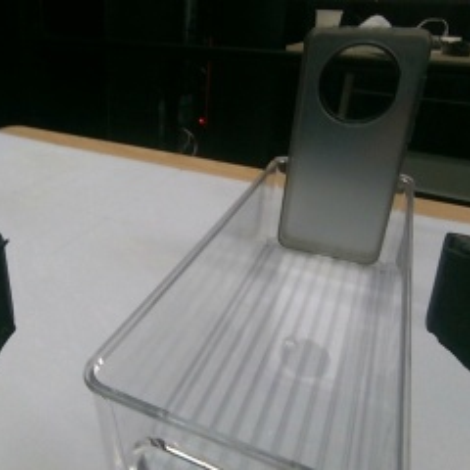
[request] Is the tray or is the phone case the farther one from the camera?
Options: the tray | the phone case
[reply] the phone case
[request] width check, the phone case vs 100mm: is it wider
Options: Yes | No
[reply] No
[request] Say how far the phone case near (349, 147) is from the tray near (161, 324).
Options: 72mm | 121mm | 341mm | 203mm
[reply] 203mm
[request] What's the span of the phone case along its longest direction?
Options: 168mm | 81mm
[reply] 168mm
